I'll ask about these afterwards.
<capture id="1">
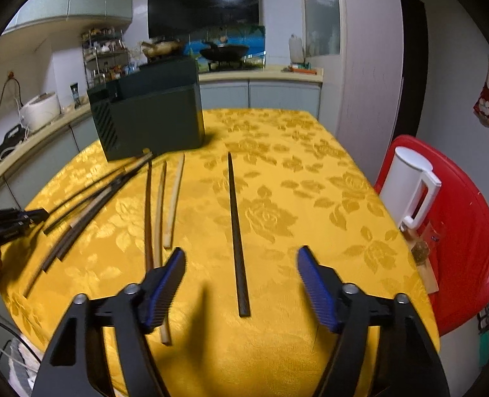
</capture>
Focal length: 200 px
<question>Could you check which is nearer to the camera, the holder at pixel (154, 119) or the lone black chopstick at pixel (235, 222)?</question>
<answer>I'd say the lone black chopstick.</answer>
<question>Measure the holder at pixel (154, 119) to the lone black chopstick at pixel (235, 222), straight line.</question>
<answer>The distance is about 23.4 cm.</answer>
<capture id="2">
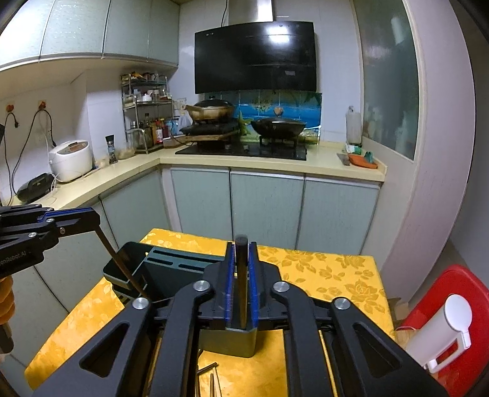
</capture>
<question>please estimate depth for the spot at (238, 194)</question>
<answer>About 100.4 cm.</answer>
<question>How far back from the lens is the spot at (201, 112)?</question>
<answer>It's 104.7 cm away.</answer>
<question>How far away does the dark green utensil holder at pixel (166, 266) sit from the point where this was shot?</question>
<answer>It's roughly 22.2 cm from the lens.</answer>
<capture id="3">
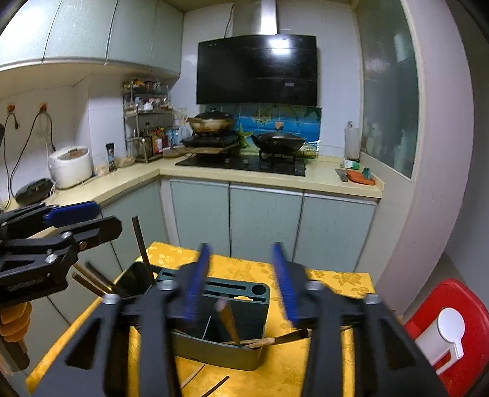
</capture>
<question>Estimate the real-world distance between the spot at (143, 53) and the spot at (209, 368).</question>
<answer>Best guess: 155.3 cm.</answer>
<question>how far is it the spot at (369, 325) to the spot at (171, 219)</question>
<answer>124.6 cm or so.</answer>
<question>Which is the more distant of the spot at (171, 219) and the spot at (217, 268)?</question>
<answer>It would be the spot at (171, 219).</answer>
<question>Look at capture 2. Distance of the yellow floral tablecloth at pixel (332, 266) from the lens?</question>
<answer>The yellow floral tablecloth at pixel (332, 266) sits about 42.3 cm away.</answer>
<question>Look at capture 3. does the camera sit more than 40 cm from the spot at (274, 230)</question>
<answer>Yes</answer>
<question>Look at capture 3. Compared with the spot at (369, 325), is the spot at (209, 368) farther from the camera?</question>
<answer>Yes</answer>
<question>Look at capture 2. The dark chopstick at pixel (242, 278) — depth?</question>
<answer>Depth: 11.7 cm.</answer>
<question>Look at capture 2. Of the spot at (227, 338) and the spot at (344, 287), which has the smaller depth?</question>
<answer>That would be the spot at (227, 338).</answer>
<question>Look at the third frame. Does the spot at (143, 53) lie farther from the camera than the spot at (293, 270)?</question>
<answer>Yes</answer>
